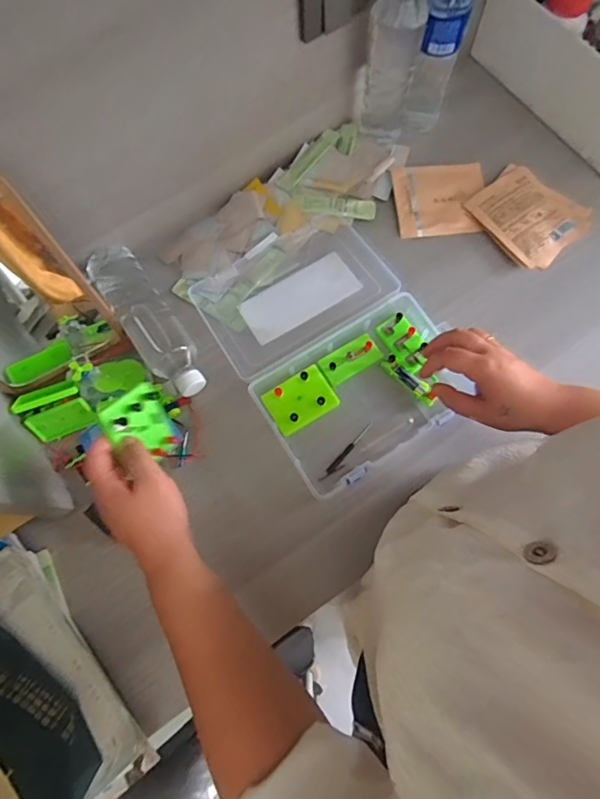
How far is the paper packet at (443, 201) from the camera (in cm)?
64.4
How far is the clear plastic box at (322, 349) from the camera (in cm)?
58.2
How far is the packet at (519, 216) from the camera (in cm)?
62.5
